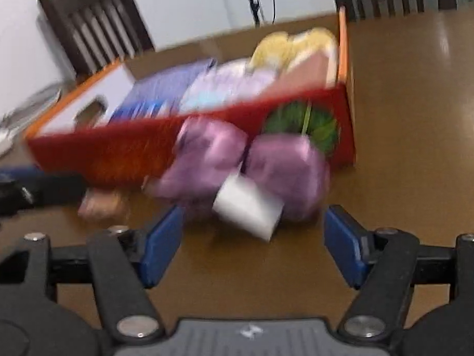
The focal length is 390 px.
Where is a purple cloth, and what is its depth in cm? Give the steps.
Pixel: (285, 165)
Opposite edges: (267, 192), (316, 147)
Apparent size = √((316 − 267)² + (192 − 147)²) = 67 px
Actual size ≈ 4.2 cm
Depth = focal length × actual size / apparent size = 390 × 4.2 / 67 = 24.4 cm
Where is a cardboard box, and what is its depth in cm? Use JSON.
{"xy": [123, 151], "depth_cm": 32.6}
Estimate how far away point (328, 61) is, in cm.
30.9
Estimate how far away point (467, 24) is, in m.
0.49
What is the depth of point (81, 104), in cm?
45.2
